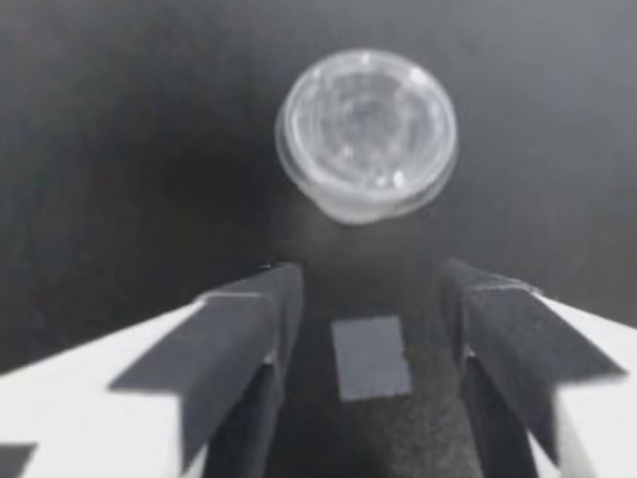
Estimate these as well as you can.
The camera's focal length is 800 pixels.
- can see the grey tape square: 1
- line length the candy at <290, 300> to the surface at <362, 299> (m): not in the image
- pixel of the cup: <365, 136>
